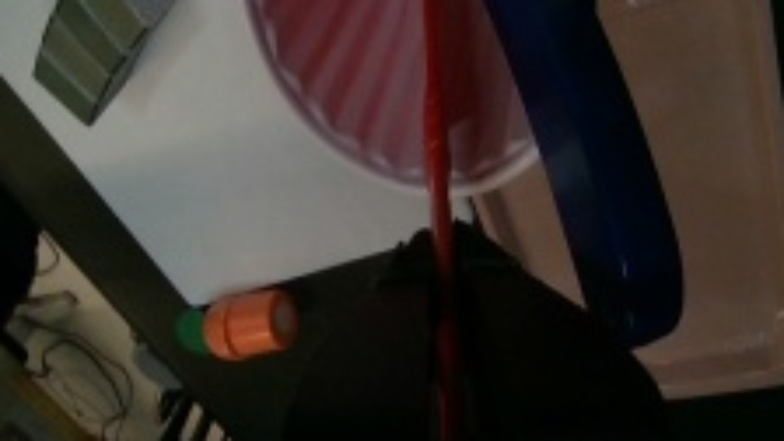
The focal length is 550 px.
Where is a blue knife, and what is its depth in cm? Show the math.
Position in the image: (558, 99)
Edge pixels: (527, 105), (616, 72)
Apparent span = √((616 − 527)² + (105 − 72)²) = 95 px
True span ≈ 2.1 cm
Distance from the camera = focal length × true span ÷ apparent span = 550 × 2.1 ÷ 95 = 12.2 cm
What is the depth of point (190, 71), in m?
0.33
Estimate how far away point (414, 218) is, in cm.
34.6
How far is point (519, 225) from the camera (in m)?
0.33
